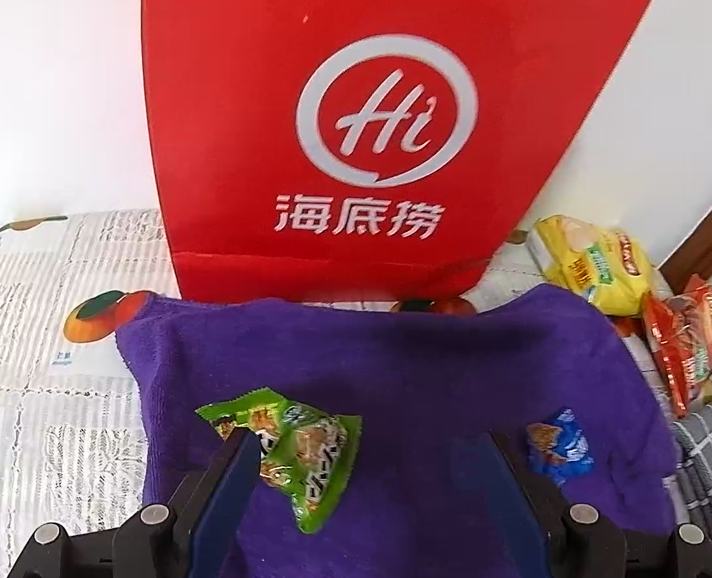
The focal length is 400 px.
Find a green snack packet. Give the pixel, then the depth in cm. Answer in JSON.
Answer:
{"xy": [292, 459], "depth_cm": 17.2}

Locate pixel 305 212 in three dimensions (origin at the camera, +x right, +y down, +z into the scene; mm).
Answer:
(-28, -42, 214)

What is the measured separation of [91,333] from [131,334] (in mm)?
49

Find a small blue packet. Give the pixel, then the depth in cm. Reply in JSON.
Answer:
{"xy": [561, 446], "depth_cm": 23.1}

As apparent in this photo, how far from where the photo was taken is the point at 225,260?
0.784 ft

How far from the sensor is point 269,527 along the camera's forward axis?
0.18 meters

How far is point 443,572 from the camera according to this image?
0.18 metres

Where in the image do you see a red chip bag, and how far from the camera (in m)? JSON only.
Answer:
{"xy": [687, 349], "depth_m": 0.292}

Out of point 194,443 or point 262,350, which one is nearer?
point 194,443

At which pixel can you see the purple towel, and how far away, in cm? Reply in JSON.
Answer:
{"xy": [408, 369], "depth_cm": 25.3}

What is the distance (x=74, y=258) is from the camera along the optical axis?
0.887 ft

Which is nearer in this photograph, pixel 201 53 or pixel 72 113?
pixel 201 53

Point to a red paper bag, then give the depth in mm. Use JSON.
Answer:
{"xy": [363, 109], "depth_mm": 167}

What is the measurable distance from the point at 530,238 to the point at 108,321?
39.2 centimetres

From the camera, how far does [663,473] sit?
0.653 ft

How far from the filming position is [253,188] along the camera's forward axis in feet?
0.65

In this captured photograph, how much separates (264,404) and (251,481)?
6.8 centimetres

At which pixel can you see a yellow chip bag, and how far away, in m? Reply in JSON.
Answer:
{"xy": [593, 265], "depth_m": 0.320}

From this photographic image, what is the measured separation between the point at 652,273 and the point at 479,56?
1.224 ft

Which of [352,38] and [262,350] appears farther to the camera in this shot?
[262,350]

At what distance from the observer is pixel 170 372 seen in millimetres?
195

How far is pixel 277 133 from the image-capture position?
0.17 metres

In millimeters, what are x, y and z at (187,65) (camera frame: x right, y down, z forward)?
(-70, -95, 136)
